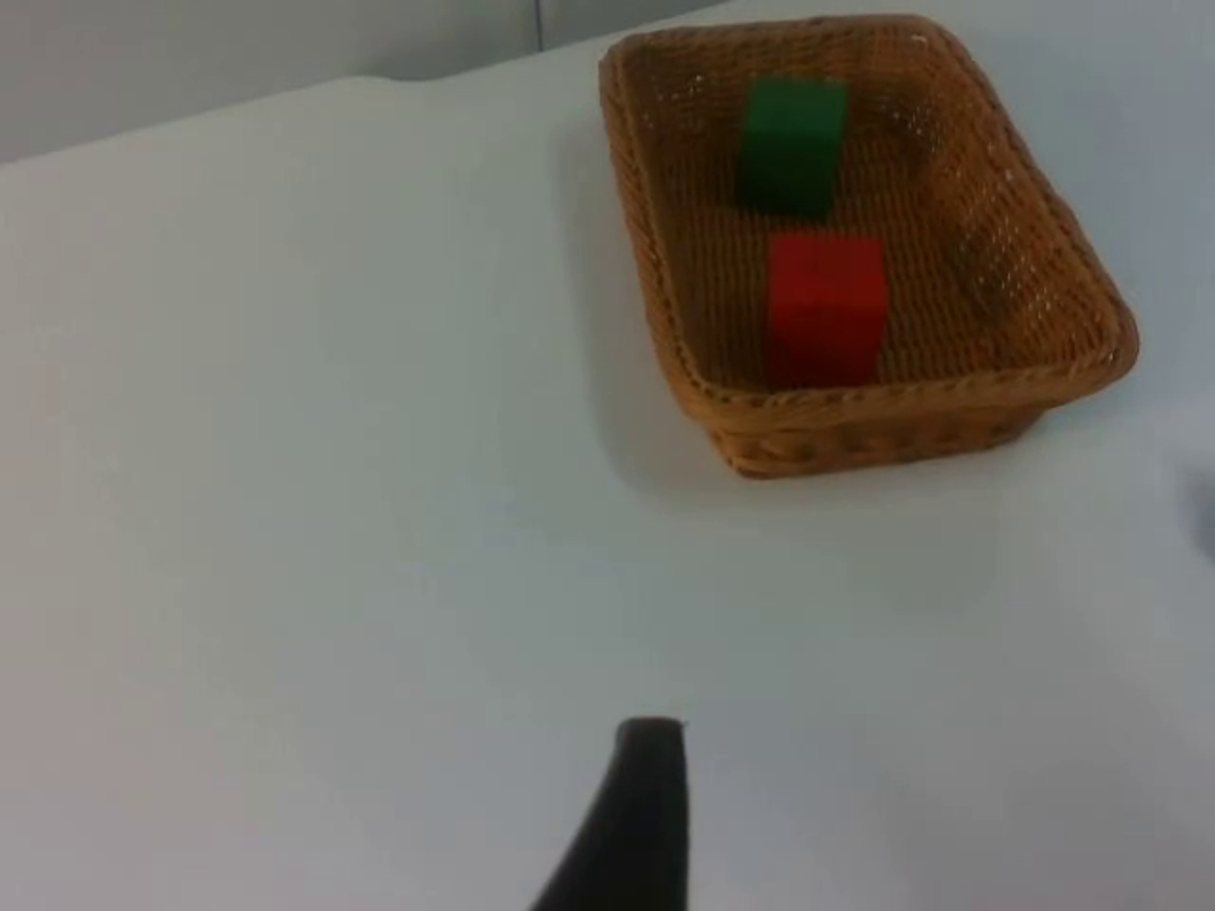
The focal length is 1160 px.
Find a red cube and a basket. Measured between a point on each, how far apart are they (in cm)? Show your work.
Red cube: pixel (828, 302), depth ≈ 49.4 cm
Basket: pixel (1010, 323), depth ≈ 54.2 cm
Offset in the image plane ≈ 9.3 cm
Depth offset = 54.2 - 49.4 = 4.8 cm
Distance = sqrt(offset in the image plane^2 + depth offset^2) = sqrt(9.3^2 + 4.8^2) = 10.5 cm
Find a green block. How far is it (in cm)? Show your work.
Position in the image: (794, 118)
Opposite edges: (784, 214), (799, 80)
Apparent size = sqrt((799 - 784)^2 + (214 - 80)^2) = 135 px
Real size ≈ 6.7 cm
Depth = focal length * real size / apparent size = 1160 * 6.7 / 135 = 57.6 cm
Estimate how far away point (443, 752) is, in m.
0.429
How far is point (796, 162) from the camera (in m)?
0.588
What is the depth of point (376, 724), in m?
0.437
